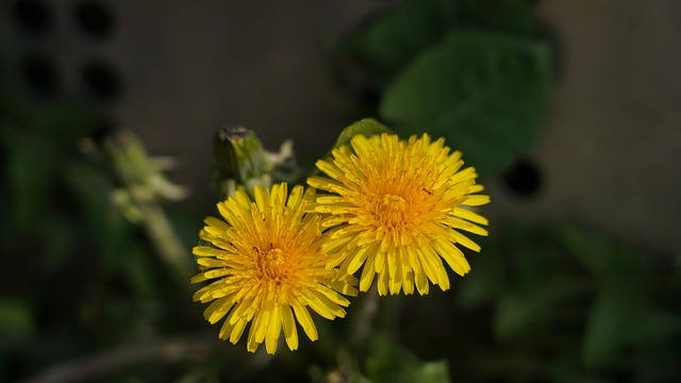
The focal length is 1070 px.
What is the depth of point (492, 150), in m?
0.29
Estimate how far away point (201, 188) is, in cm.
36.2
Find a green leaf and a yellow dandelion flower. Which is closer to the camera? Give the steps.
Green leaf: pixel (474, 95), depth ≈ 28.9 cm
Yellow dandelion flower: pixel (397, 212), depth ≈ 22.6 cm
Depths: 22.6 < 28.9
Closer to the camera: yellow dandelion flower
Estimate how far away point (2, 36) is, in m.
0.36
